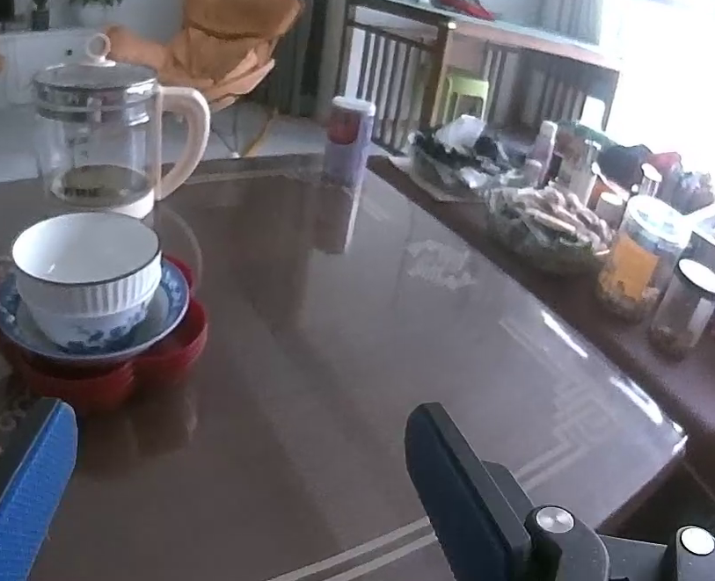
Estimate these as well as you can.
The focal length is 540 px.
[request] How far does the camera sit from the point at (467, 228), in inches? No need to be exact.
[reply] around 36 in
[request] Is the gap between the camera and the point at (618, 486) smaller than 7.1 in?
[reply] no
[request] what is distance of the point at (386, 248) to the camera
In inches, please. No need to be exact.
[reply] around 27 in
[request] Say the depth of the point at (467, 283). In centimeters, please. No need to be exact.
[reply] around 65 cm
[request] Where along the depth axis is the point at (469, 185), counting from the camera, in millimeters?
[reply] around 1032 mm
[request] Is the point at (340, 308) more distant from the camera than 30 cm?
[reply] yes
